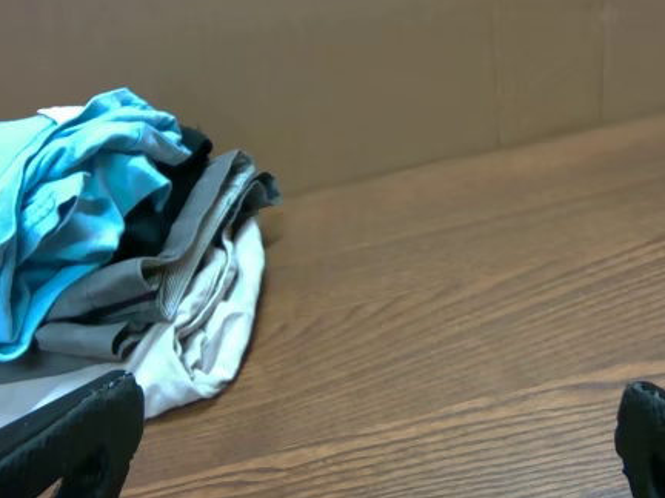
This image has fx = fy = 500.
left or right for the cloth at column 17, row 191 The answer is left.
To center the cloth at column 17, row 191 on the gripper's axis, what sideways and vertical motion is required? The alignment correction needed for the cloth at column 17, row 191 in gripper coordinates is 0.211 m to the left and 0.037 m down.
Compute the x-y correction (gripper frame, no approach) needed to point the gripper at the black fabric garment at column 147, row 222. The gripper should go 0.169 m to the left and 0.084 m down.
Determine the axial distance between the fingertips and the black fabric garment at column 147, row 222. Approximately 0.250 m.
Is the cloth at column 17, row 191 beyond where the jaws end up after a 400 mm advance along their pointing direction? no
